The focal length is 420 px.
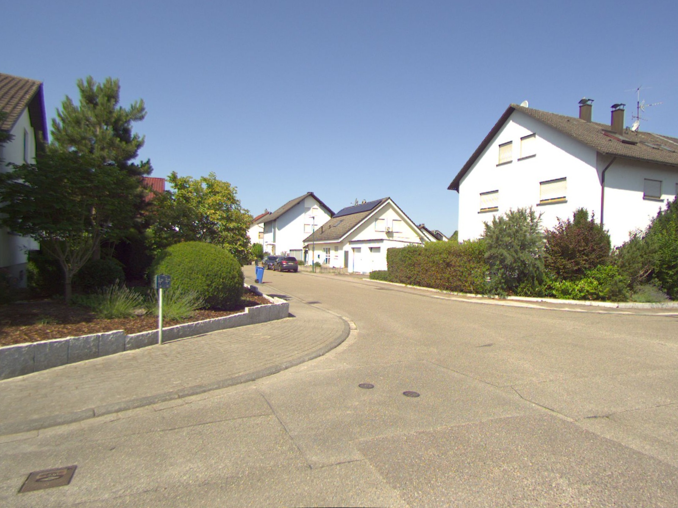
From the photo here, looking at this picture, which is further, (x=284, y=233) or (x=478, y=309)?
(x=284, y=233)

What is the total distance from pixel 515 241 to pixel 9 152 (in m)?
18.5

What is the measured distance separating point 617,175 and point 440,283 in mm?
10091

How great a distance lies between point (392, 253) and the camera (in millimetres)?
24074

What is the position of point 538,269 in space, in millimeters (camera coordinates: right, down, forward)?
(8288, 636, 17293)

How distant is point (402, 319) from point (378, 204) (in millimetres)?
34141

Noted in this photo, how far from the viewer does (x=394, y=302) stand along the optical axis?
13933mm

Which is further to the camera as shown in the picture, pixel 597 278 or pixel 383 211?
pixel 383 211

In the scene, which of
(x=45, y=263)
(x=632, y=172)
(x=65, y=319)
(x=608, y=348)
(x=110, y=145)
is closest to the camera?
(x=65, y=319)

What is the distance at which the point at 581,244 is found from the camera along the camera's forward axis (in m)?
17.1

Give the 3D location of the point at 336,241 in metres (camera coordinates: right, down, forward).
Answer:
(-0.24, -1.26, 43.88)

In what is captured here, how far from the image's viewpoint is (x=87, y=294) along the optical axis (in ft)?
30.2

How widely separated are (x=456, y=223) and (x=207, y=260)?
2266cm

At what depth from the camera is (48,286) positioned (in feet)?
35.8

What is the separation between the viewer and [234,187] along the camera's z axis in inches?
518

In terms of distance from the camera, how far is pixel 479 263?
1764 cm

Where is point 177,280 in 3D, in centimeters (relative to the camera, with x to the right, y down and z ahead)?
(-340, 52, 878)

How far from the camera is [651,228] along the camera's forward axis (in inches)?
708

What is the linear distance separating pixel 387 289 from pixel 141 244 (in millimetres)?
10624

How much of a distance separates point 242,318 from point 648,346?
25.4 feet

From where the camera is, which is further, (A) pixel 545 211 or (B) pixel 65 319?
(A) pixel 545 211

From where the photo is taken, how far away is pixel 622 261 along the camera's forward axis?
16848 mm

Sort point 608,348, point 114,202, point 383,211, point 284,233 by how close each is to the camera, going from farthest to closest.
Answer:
point 284,233
point 383,211
point 114,202
point 608,348
